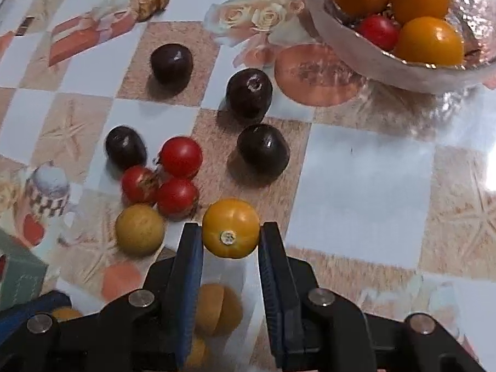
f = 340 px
Is the red tomato at column 180, row 157 narrow enough for the fingers, given they open to 10 millimeters? (Y/N) Answer: N
Is the yellow cherry tomato at column 232, row 226 wider than 9.3 millimeters across? (Y/N) Answer: Y
The red tomato at column 180, row 157 won't move. To reach it, does the yellow cherry tomato at column 232, row 226 go up or down in the image? Answer: Up
The yellow cherry tomato at column 232, row 226 is where the red tomato at column 180, row 157 needs to go. Does it have to move closer to the camera or farther from the camera? Answer: Closer
